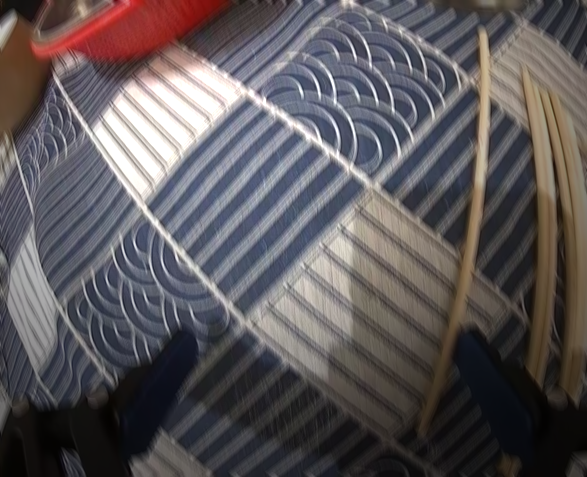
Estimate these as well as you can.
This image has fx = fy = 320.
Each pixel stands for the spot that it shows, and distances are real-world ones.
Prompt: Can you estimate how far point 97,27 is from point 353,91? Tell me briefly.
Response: It comes to 119 millimetres.

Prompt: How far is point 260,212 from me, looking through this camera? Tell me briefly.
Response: I'd say 128 millimetres.

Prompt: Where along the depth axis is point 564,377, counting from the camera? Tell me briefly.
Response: I'd say 88 millimetres.

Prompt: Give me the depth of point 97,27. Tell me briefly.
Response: Somewhere near 93 millimetres.

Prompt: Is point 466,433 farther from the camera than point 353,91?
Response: no

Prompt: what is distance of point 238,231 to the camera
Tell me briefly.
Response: Roughly 129 millimetres from the viewpoint.

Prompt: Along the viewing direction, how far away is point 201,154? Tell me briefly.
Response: Estimated at 138 millimetres.

